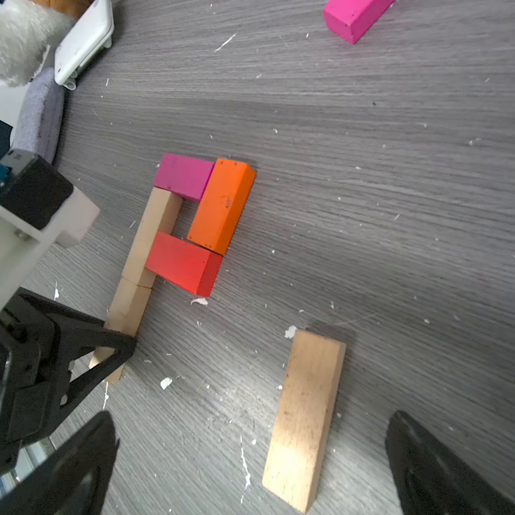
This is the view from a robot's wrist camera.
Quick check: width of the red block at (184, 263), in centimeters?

about 3.0 cm

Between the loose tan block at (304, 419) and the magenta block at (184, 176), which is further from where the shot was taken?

the magenta block

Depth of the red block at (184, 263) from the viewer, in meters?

about 0.205 m

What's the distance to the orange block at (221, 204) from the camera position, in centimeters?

about 19.8 cm

